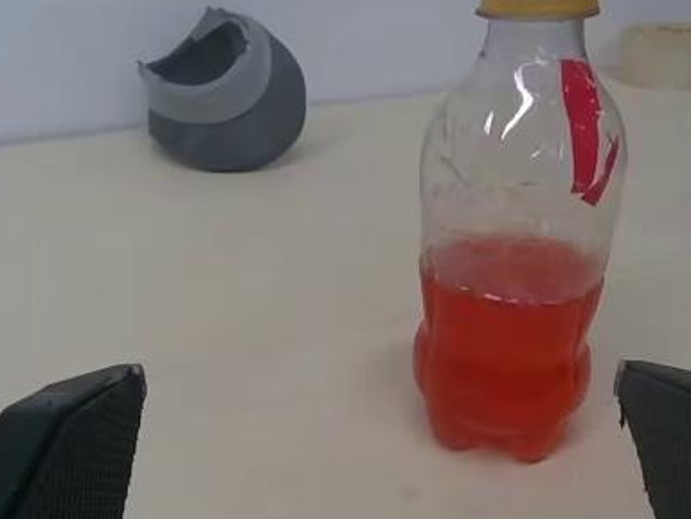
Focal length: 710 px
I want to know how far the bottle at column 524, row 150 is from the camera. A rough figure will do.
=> 8in
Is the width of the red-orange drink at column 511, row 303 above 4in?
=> no
